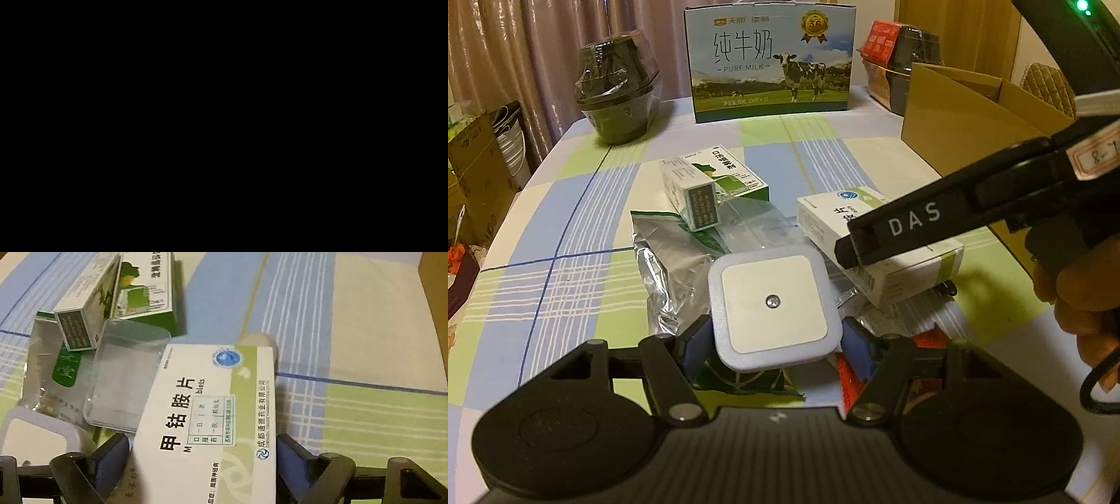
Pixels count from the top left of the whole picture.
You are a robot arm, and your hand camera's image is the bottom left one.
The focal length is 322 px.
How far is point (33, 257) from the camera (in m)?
0.426
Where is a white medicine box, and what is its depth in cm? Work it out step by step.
Location: (216, 427)
Edges: (135, 435), (275, 436)
Size in pixels = sqrt((275 - 135)^2 + (436 - 435)^2) = 140 px
Real size: about 6.2 cm
Distance from the camera = focal length * real size / size in pixels = 322 * 6.2 / 140 = 14.3 cm
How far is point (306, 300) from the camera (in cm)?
28.9
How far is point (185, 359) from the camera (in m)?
0.175
